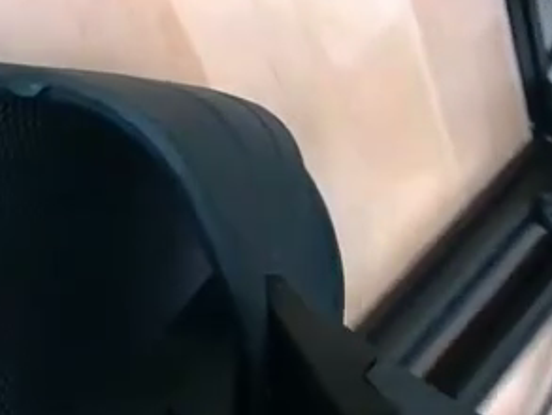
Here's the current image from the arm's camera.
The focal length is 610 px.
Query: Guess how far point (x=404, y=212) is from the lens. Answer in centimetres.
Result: 26.8
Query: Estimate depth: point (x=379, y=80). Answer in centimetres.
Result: 23.9
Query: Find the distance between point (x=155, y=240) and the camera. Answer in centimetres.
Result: 15.3
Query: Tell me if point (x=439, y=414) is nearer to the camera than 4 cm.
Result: No
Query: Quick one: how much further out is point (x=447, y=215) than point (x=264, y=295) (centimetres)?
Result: 19.5
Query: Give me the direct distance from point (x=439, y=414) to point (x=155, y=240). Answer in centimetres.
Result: 10.2
